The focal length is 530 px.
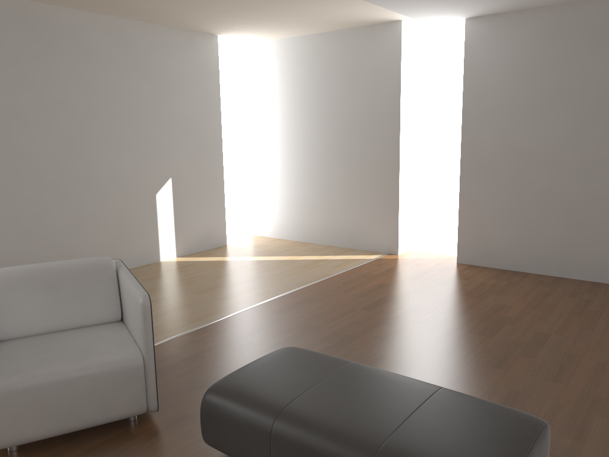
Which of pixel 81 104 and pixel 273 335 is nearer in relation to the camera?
pixel 273 335

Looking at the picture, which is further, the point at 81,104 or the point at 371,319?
the point at 81,104

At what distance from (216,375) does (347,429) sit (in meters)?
1.39

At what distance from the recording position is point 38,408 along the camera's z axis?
2332 mm

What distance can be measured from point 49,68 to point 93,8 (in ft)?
2.32

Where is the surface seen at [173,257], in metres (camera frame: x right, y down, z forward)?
(-1.52, 0.34, 6.16)

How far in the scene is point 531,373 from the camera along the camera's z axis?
308 cm

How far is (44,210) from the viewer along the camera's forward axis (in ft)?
16.1

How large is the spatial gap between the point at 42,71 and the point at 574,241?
5.15m

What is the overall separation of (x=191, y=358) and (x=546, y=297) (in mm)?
3010

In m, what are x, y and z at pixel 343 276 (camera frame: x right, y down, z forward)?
(0.39, 0.48, 5.23)

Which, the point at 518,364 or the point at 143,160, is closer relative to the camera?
the point at 518,364

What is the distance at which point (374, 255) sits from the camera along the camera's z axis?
20.1 ft

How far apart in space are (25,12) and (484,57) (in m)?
4.26

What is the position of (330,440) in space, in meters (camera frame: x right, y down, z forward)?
(0.09, 0.76, 1.89)

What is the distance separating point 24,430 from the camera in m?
2.32

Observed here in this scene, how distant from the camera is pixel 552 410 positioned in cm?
267

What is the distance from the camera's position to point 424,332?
3.75m

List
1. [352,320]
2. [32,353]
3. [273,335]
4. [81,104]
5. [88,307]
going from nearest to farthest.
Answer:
[32,353]
[88,307]
[273,335]
[352,320]
[81,104]

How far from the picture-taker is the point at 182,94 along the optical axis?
6045mm

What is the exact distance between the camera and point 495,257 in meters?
5.45

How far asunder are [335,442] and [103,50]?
4.68 meters

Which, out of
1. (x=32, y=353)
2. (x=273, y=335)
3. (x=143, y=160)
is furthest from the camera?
(x=143, y=160)
